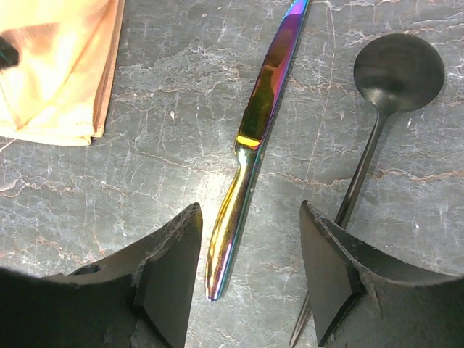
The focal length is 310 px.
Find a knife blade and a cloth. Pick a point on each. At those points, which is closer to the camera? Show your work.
Knife blade: pixel (258, 116), depth ≈ 20.6 cm
Cloth: pixel (38, 101), depth ≈ 25.9 cm
Comparison: 20.6 < 25.9
Closer to the camera: knife blade
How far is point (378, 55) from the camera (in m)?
0.180
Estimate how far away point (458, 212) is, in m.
0.180
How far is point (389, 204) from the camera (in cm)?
19.0
